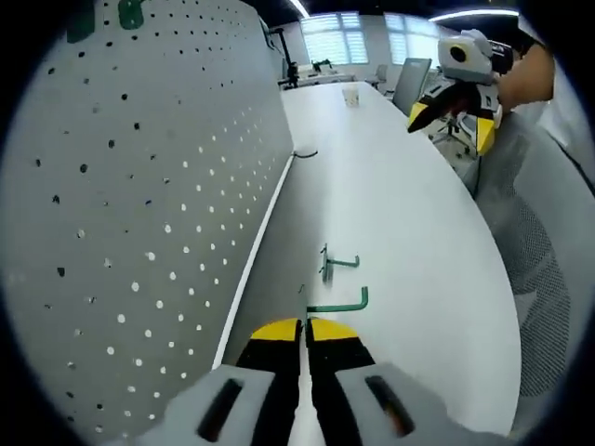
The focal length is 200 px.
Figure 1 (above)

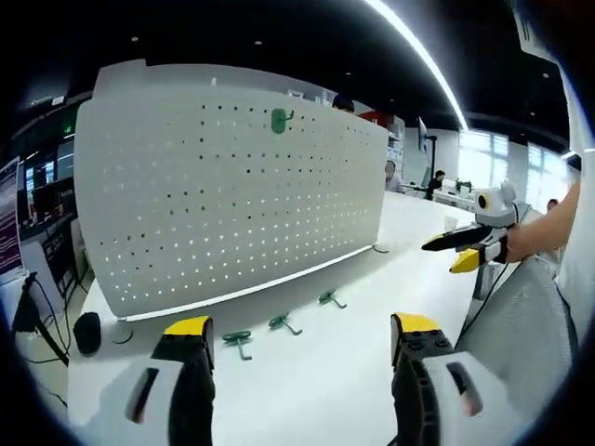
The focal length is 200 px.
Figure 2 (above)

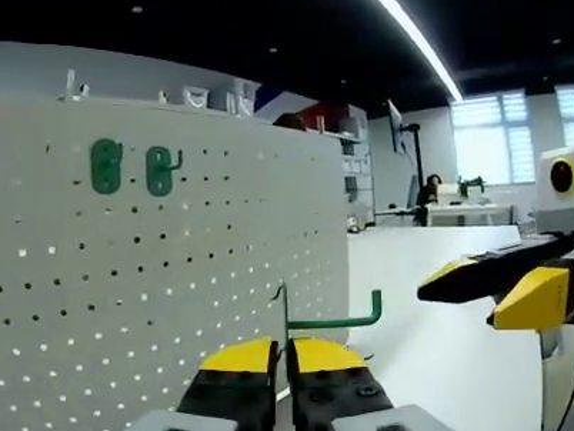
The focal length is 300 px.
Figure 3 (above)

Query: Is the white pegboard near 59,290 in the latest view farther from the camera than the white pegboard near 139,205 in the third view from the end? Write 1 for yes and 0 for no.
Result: 1
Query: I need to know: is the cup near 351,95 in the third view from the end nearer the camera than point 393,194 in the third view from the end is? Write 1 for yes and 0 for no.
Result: 0
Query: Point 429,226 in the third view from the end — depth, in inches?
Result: 9.0 in
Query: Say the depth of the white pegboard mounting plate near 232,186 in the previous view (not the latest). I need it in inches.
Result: 11.5 in
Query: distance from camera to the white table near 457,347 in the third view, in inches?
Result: 17.2 in
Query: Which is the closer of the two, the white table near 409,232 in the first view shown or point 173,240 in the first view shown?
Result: Point 173,240 in the first view shown
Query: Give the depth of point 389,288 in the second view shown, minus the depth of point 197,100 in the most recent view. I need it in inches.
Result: -85.6 in
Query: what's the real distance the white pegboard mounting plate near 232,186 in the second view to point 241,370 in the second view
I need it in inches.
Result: 10.7 in
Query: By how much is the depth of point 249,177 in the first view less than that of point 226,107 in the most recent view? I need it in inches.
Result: 102.6 in
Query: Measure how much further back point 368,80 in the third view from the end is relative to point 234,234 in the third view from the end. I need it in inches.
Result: 144.9 in
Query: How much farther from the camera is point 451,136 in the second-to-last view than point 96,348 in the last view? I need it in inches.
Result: 147.0 in
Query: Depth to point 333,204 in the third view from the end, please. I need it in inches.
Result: 11.7 in
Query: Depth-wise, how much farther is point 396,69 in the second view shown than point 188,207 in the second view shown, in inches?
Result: 74.6 in
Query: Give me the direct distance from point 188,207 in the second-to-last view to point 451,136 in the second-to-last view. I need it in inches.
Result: 250.1 in
